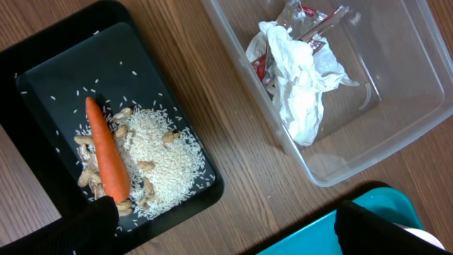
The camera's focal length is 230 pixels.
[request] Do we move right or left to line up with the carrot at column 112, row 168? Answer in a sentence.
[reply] To bring the tool in line with the carrot at column 112, row 168, nudge it left.
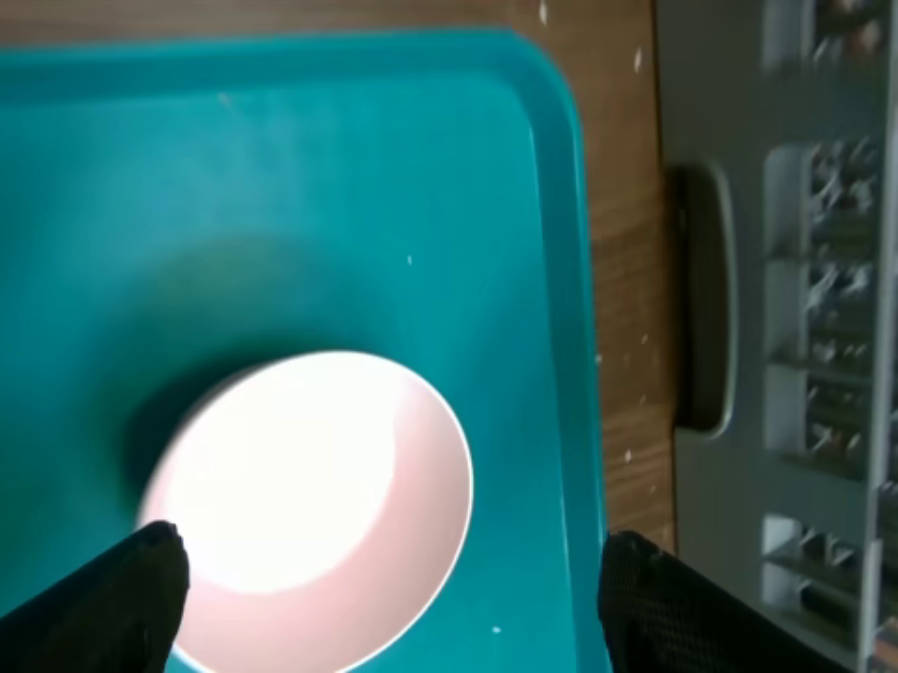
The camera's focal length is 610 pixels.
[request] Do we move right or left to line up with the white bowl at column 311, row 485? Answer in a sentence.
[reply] To bring the tool in line with the white bowl at column 311, row 485, nudge it left.
